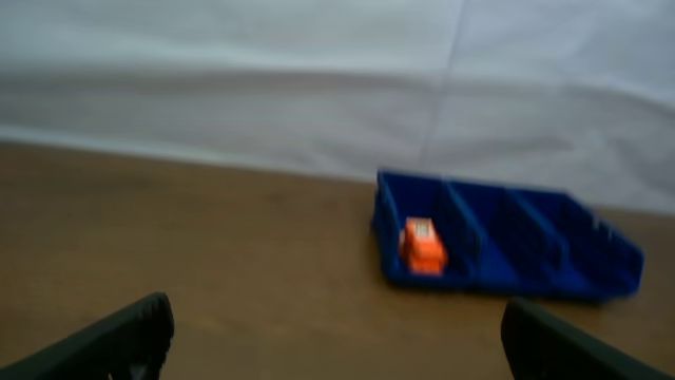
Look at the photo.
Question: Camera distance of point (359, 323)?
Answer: 34 cm

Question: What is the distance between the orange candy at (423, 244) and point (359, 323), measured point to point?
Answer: 12 cm

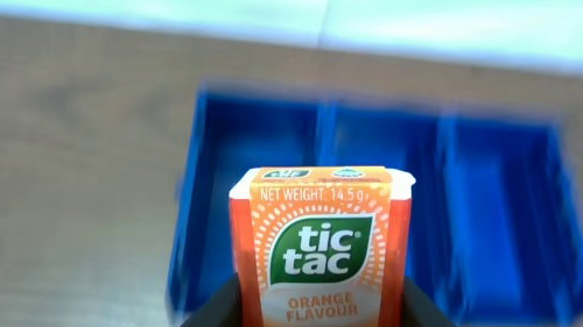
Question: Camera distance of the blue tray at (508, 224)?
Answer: 33 cm

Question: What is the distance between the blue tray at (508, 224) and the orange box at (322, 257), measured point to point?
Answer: 33 cm

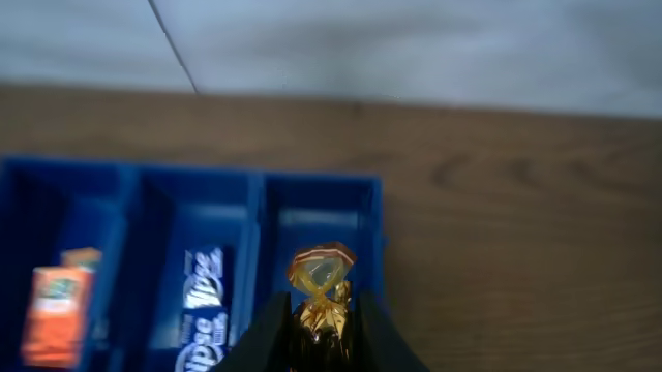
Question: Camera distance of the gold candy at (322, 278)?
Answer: 9 cm

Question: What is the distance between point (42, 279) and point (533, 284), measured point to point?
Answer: 43 cm

